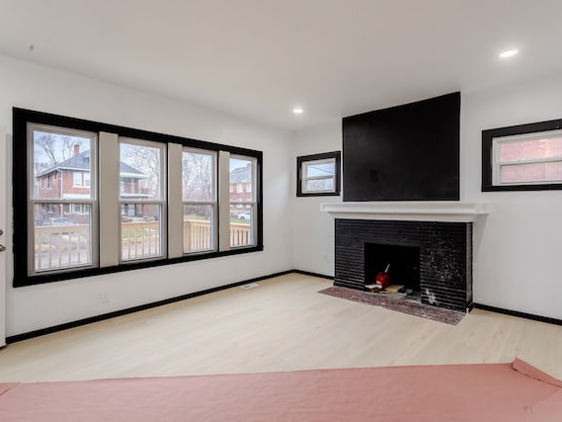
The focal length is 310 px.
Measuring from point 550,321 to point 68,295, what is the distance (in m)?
5.16

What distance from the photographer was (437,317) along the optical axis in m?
3.52

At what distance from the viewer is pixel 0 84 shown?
2907mm

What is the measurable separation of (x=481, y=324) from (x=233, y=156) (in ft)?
13.1

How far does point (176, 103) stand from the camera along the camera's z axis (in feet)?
13.7

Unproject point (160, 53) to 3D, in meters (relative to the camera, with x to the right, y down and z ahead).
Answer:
(-1.12, -1.46, 2.91)

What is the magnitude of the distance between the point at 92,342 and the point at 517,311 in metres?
4.54

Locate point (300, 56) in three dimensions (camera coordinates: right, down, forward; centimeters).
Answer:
(19, -146, 294)

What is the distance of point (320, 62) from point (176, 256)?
2957 mm

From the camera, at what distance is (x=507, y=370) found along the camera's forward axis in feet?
7.71

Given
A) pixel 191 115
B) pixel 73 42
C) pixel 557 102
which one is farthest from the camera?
pixel 191 115

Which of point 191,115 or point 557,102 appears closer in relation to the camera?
point 557,102

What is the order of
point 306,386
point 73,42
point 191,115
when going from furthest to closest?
point 191,115
point 73,42
point 306,386

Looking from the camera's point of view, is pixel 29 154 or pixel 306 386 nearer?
pixel 306 386

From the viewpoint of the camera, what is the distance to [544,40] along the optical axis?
2.60m

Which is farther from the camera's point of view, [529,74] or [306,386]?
[529,74]

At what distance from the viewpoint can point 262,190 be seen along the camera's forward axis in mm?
5356

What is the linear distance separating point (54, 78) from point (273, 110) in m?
2.58

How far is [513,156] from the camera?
11.7 ft

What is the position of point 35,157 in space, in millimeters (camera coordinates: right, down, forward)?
(-2455, -533, 3164)

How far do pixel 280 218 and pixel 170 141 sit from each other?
94.0 inches

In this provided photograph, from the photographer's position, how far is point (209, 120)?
4.57 m

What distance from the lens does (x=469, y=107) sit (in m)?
3.83
